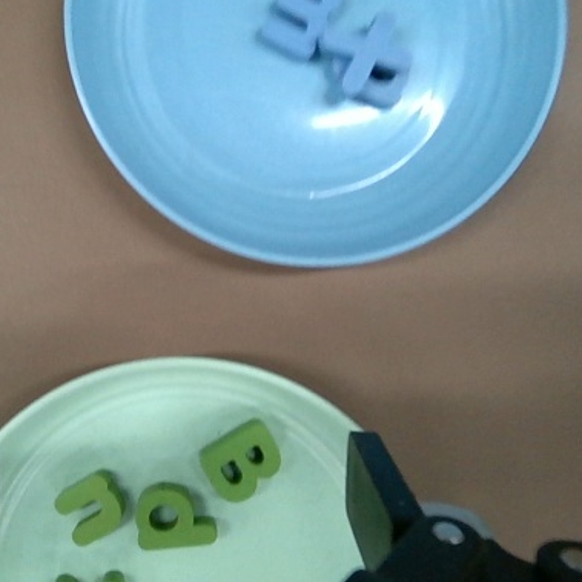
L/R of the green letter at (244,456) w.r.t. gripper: Right.
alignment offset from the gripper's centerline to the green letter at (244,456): Right 1.0 in and down 1.4 in.
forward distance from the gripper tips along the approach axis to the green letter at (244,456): 2.9 in.
